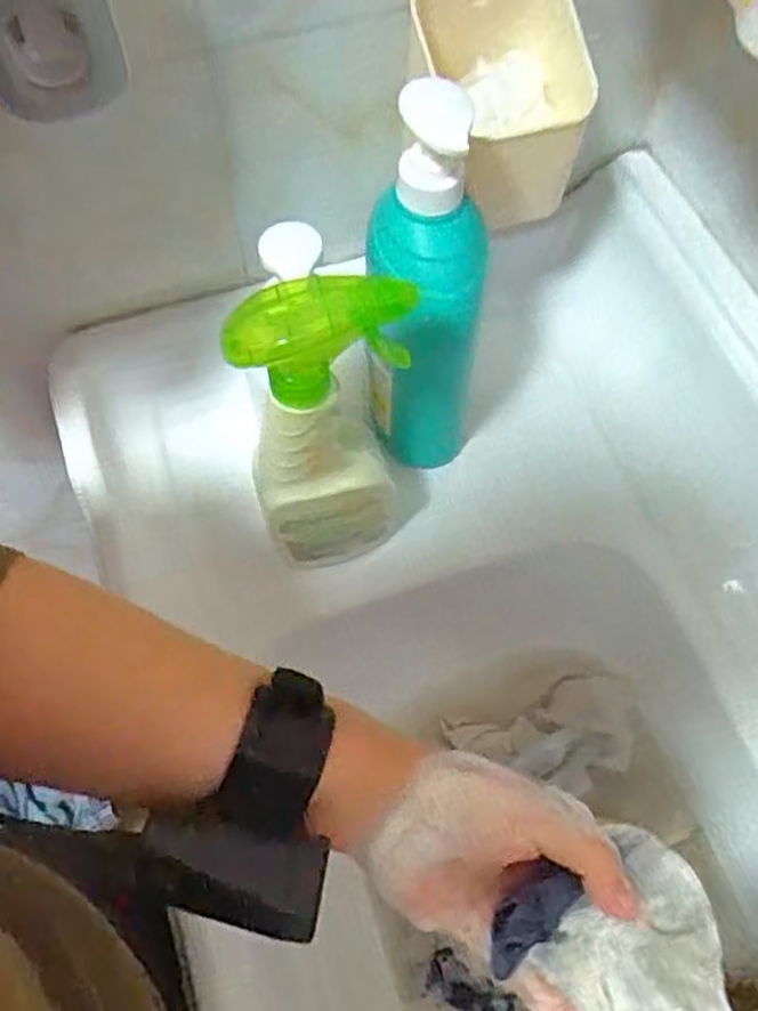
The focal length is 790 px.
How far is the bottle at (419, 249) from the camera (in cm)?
50.1
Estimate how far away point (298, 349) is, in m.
0.429
